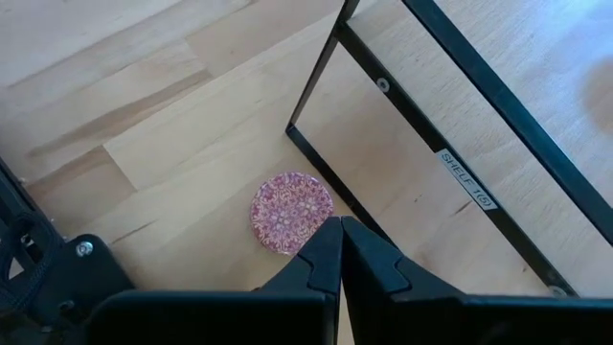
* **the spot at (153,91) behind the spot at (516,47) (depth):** 9.8 centimetres
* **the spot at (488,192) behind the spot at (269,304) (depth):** 10.8 centimetres
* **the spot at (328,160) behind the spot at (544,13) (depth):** 10.9 centimetres
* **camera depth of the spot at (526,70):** 16.4 centimetres
